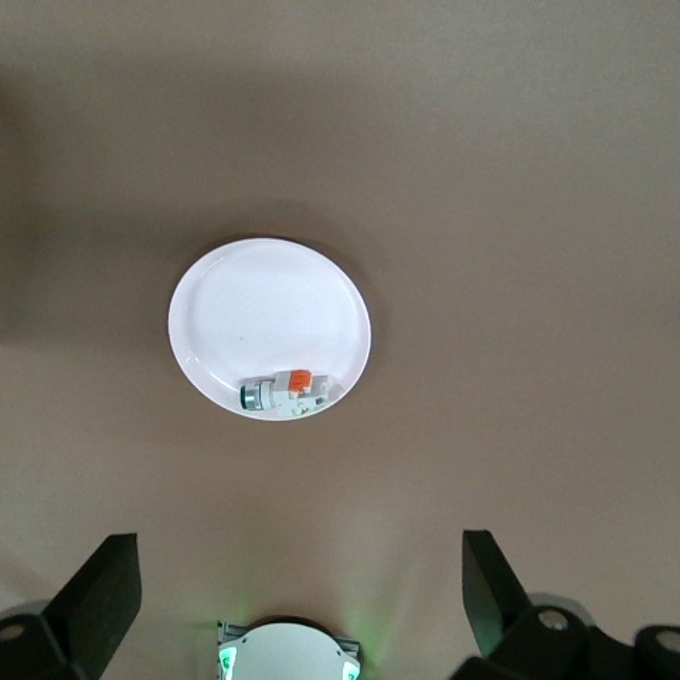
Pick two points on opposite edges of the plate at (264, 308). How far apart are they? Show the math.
True size ≈ 18.3 cm
Edge pixels: (169, 329), (370, 329)
Size in pixels = 370 - 169 = 201 px
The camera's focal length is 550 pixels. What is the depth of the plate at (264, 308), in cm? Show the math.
Depth = focal length × true size / size in pixels = 550 × 18.3 / 201 = 50.1 cm
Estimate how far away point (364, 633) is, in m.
0.712
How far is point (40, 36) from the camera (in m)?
0.411
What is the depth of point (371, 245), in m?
0.473
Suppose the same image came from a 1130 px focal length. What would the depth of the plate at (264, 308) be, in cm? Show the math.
Depth = focal length × true size / size in pixels = 1130 × 18.3 / 201 = 102.9 cm
